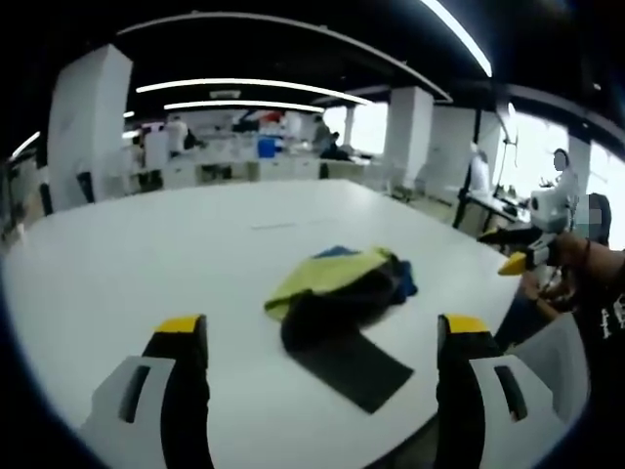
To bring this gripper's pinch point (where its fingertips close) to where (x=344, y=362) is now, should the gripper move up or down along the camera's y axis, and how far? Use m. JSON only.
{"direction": "down", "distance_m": 0.119}

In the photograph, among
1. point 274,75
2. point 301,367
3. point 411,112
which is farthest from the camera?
point 274,75

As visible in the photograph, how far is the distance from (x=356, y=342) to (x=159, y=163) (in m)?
2.467

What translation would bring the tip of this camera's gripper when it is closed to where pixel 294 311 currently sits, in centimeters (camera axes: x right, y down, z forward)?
(-3.0, 5.3, 12.6)

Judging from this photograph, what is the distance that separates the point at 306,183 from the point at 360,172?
6.537 ft

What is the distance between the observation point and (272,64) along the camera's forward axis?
3.419m

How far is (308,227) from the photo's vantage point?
24.06 inches

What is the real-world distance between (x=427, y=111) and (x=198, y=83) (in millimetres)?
5372

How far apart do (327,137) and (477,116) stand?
3.780 m

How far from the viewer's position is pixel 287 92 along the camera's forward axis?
5.279m

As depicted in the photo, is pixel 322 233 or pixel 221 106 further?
pixel 221 106

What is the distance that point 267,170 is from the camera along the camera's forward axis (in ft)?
7.618

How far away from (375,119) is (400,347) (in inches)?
223.16

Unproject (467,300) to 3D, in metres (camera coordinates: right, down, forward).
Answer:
(0.310, 0.148, 0.339)

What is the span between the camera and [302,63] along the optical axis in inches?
132.56

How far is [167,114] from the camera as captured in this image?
4229 mm

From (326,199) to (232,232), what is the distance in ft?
1.550

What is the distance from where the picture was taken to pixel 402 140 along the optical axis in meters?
3.954

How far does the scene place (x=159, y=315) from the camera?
23.8 cm

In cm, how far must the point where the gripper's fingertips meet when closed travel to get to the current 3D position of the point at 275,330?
18.0

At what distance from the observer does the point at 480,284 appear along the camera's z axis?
0.388 metres

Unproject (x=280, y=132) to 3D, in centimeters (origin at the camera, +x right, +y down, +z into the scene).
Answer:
(-115.5, -287.9, 557.5)

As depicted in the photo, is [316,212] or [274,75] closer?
[316,212]

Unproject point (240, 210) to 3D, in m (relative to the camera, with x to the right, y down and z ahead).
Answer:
(-0.277, -0.069, 0.687)

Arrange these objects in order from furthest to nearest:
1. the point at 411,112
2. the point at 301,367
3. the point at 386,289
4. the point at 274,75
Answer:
the point at 274,75
the point at 411,112
the point at 386,289
the point at 301,367

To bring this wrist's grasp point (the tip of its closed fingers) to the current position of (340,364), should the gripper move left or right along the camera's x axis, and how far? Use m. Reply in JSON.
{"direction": "right", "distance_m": 0.028}

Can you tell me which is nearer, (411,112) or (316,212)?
(316,212)
